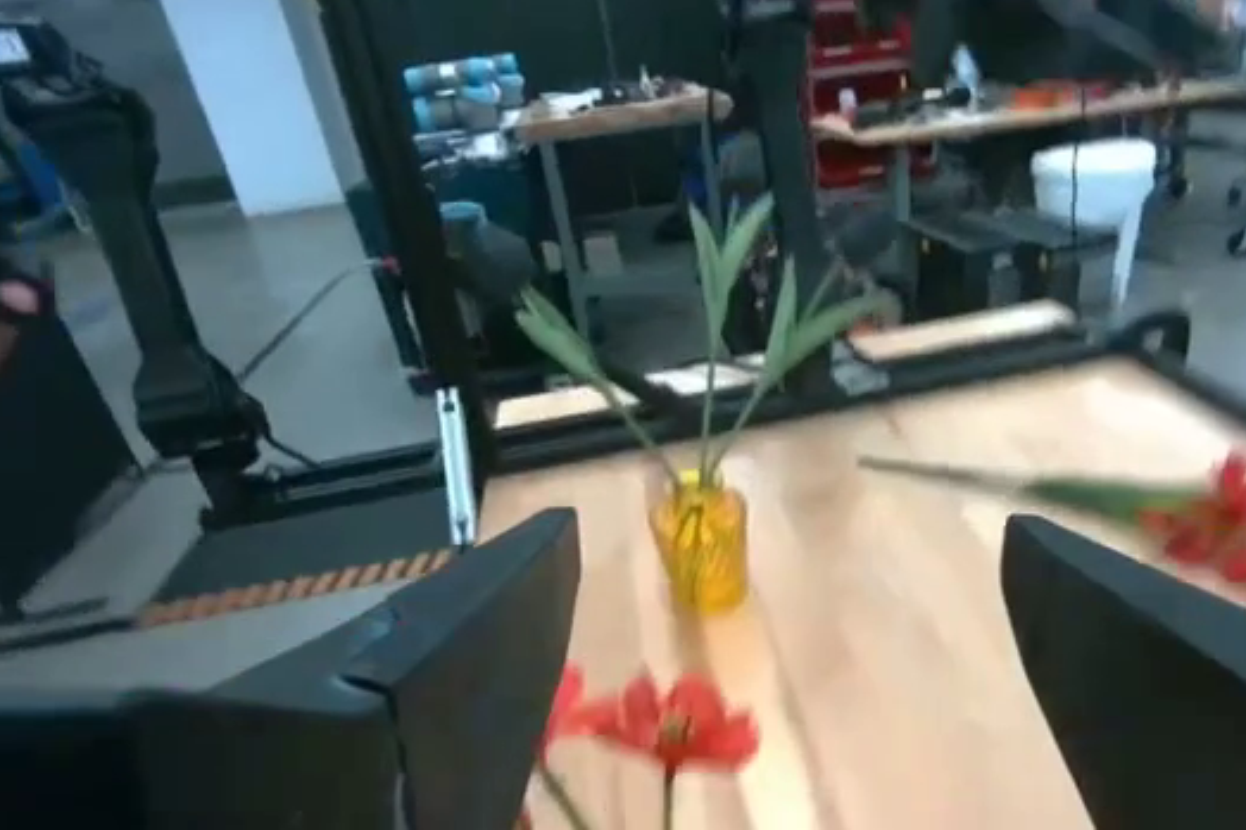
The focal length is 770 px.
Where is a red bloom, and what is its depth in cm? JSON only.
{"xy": [681, 726], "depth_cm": 49.2}
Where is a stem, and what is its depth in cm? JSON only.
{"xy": [555, 786], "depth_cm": 46.3}
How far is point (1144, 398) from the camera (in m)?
0.789
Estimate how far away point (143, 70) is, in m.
4.698
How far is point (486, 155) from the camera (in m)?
2.601
